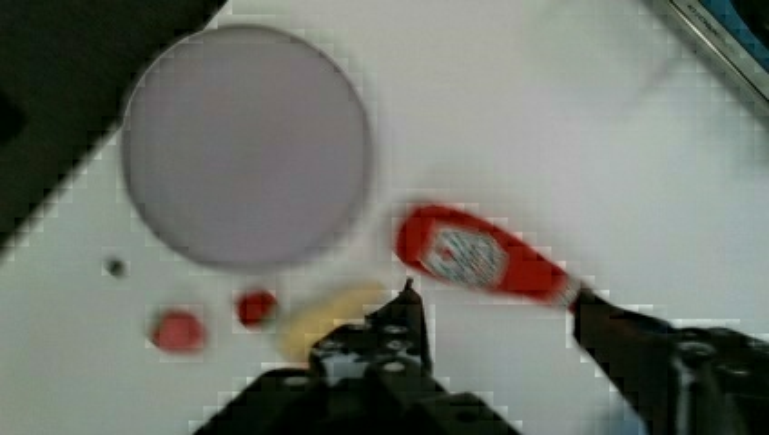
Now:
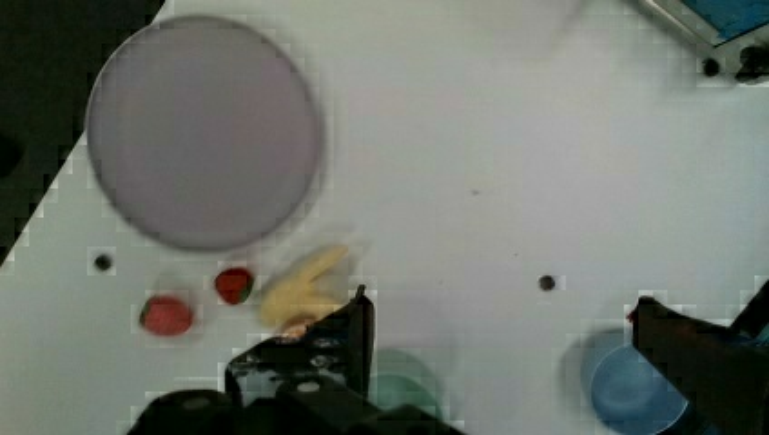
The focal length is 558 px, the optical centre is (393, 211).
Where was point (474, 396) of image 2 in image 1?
hidden
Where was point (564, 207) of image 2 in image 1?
[511, 153]
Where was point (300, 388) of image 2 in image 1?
on the gripper
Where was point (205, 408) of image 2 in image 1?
on the gripper
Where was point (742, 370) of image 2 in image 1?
on the gripper
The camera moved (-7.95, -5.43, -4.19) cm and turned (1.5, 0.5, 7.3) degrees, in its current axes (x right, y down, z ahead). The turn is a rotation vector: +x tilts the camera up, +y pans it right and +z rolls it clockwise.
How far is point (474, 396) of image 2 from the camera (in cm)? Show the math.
Match in image 1: hidden, so can't triangulate
Depth by eye ≈ 59.9 cm
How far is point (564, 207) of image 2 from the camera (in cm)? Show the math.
Match in image 1: (511, 153)
Lens distortion: small
With the camera's turn undone = (511, 153) rotated by (-1.5, -0.5, -7.3) degrees = (498, 154)
Disparity in x = 498 - 564 = -66 px
Pixels from centre = 498 - 393 = 105 px
Depth = (focal length * move right - pixels from centre * move ahead) / disparity = (558 * (-7.95) - 105 * (-4.19)) / (-66) = (-4436.1 - (-439.95)) / (-66) = -3996.15 / (-66) = 60.5 cm
